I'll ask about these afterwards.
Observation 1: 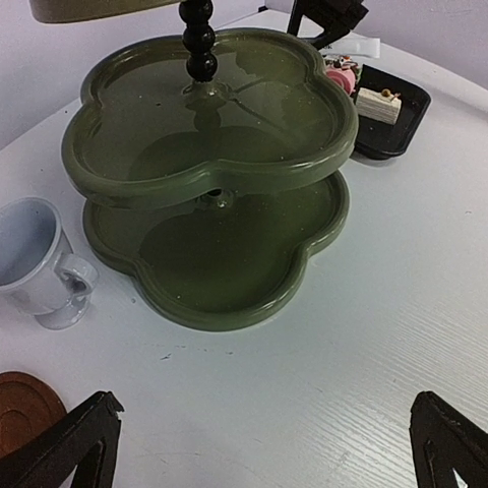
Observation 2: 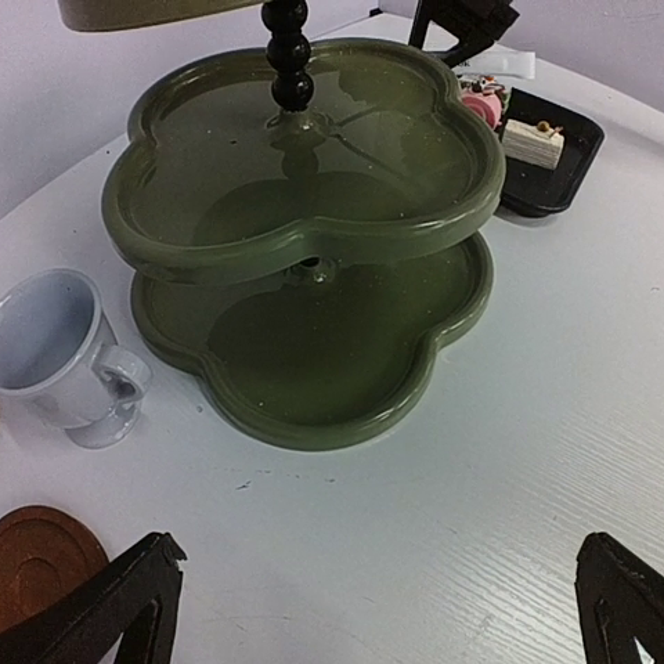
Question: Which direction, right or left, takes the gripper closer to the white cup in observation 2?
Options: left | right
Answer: left

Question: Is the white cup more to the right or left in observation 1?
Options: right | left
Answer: left

